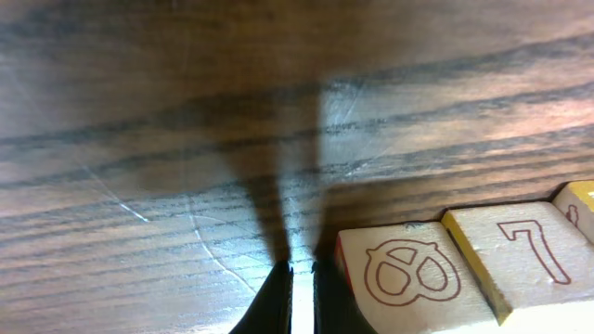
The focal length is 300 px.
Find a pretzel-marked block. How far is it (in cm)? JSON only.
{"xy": [401, 261], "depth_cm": 7.7}
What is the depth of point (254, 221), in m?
0.078
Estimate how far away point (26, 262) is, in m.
0.080
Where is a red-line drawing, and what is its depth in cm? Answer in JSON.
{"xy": [415, 289], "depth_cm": 7.1}
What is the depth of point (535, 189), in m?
0.082
